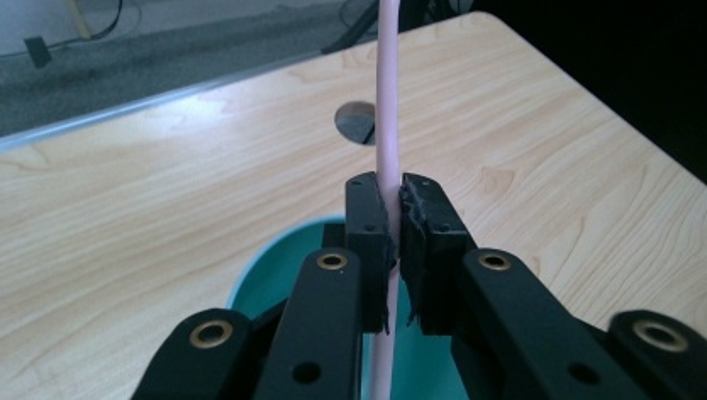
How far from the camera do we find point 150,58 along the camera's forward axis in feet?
3.867

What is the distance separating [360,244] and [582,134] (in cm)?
36.4

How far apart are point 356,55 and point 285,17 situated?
4.093 feet

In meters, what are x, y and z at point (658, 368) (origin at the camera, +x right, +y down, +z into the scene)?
(0.042, 0.023, 0.051)

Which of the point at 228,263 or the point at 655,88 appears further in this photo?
the point at 655,88

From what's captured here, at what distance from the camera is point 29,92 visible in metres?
1.027

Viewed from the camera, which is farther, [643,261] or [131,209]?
[643,261]

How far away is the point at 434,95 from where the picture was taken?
0.348 m

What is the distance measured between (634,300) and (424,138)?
19.7 centimetres

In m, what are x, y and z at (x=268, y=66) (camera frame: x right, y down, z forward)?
(-0.291, -0.457, 1.262)

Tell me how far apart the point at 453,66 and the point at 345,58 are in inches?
4.48

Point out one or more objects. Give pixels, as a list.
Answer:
- thin white toothbrush handle (385,99)

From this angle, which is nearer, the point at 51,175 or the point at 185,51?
the point at 51,175

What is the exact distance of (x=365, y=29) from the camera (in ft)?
4.454

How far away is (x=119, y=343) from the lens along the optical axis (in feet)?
0.627

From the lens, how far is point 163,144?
0.263 metres

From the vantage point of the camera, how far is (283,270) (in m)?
0.138

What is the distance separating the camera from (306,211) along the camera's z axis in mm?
255
